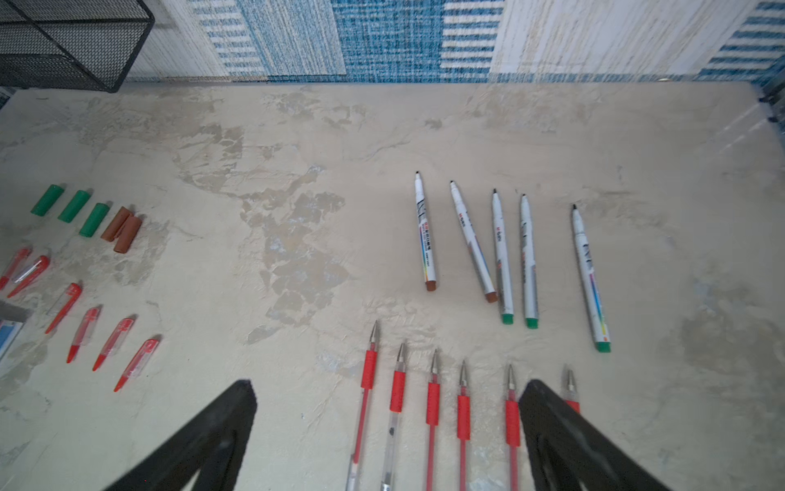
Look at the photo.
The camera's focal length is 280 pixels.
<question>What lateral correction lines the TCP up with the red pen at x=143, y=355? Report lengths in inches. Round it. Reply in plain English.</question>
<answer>Should be 10 inches to the left.</answer>
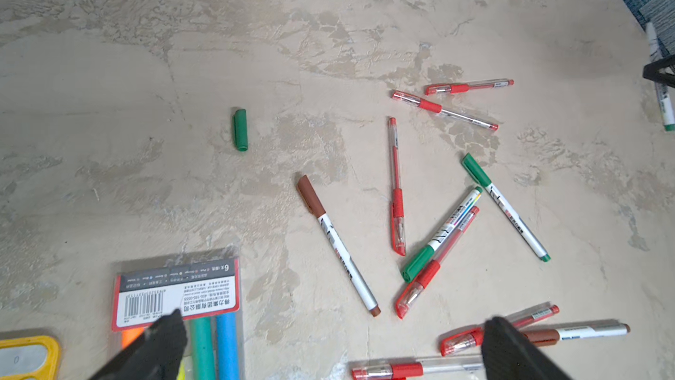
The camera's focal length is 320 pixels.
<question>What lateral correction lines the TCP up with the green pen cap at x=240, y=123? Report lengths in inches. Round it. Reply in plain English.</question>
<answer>Should be 4 inches to the left.</answer>
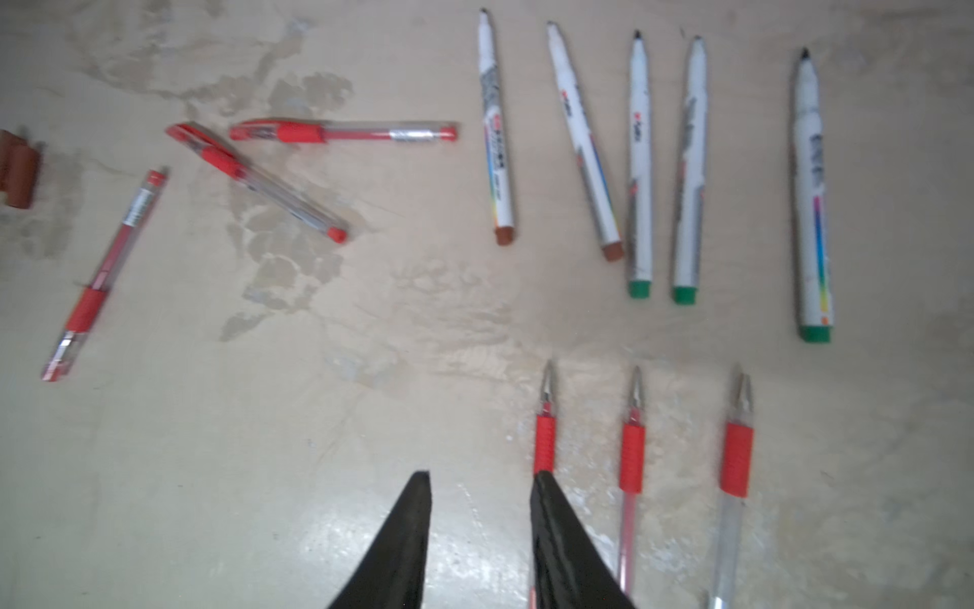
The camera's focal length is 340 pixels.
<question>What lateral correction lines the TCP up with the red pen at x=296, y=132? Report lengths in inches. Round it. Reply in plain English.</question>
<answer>Should be 5 inches to the left.</answer>
